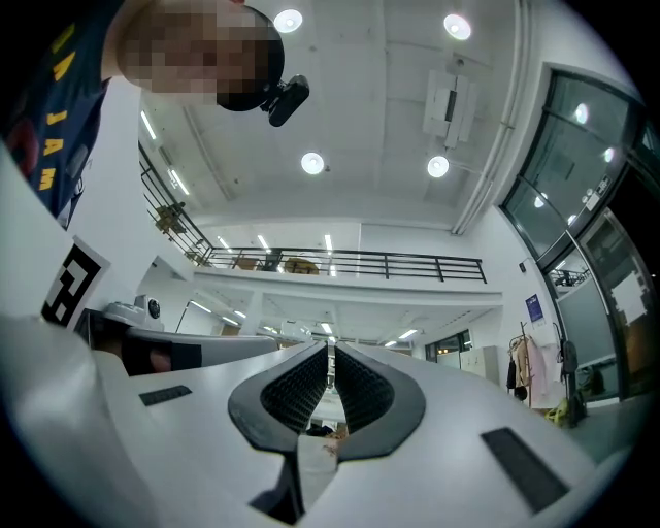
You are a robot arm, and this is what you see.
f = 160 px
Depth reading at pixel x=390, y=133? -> About 10.0 feet
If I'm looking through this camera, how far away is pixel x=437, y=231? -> About 13.1 feet
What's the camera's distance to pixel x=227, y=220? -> About 16.0 feet
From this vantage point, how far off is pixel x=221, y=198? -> About 16.8 feet
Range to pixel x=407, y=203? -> About 14.3 feet
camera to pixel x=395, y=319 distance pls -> About 13.0 feet
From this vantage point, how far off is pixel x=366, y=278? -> About 9.8 feet
